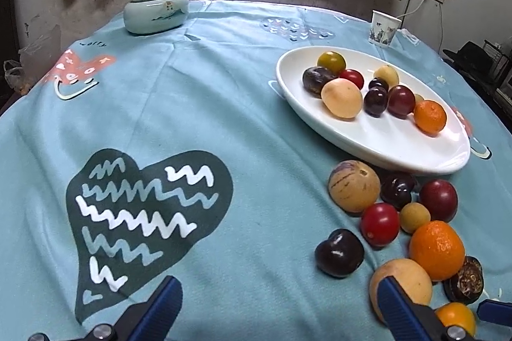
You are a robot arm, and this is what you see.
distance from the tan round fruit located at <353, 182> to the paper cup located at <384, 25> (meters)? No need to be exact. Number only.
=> 0.52
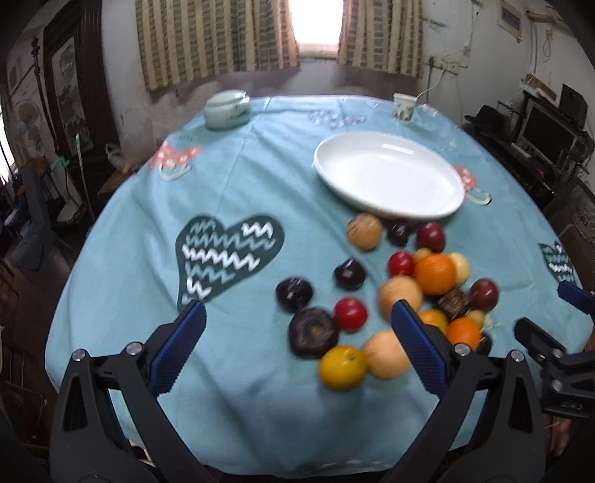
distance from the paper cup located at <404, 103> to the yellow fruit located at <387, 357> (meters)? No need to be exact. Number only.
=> 0.65
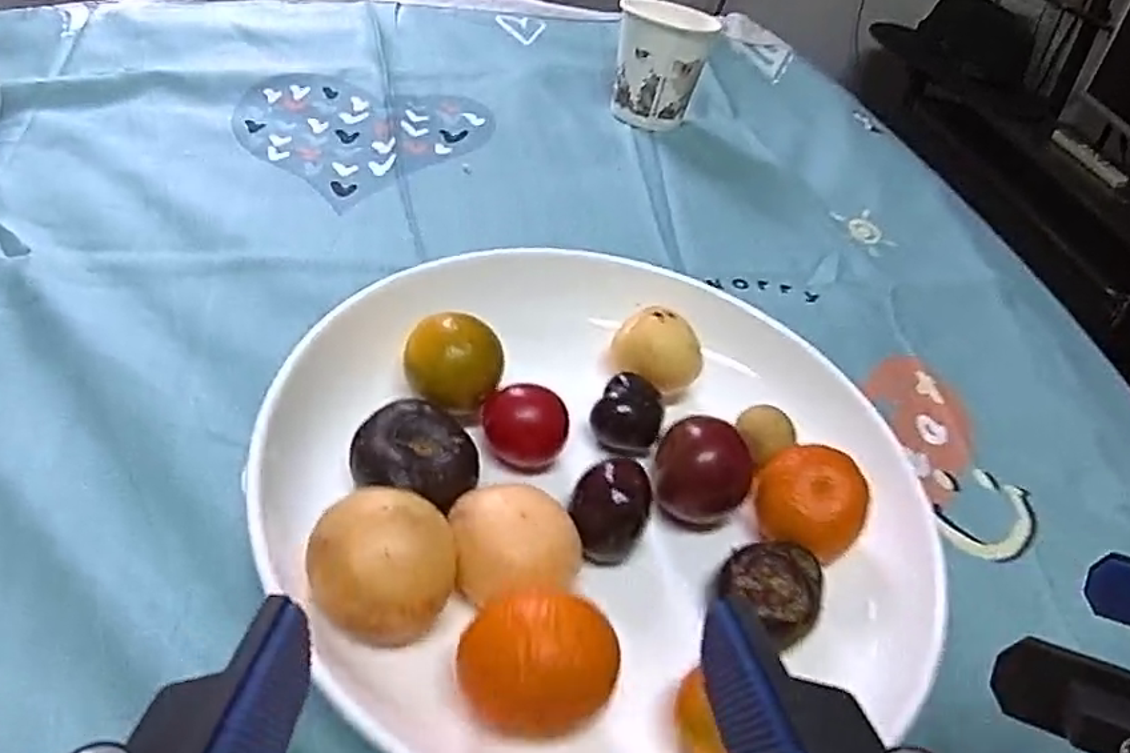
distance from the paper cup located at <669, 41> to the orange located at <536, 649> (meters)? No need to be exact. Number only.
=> 0.44
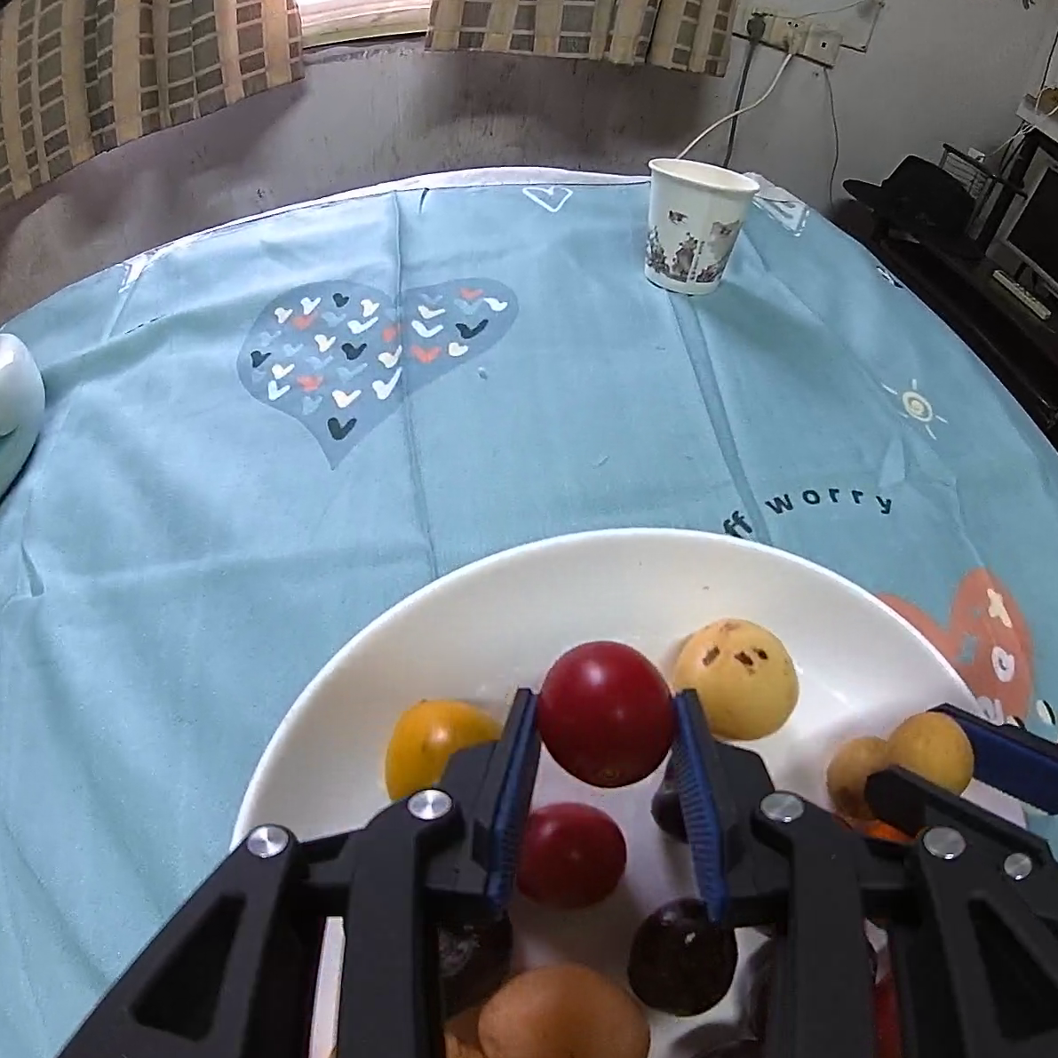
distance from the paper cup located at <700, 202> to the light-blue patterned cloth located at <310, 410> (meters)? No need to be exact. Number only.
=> 0.25
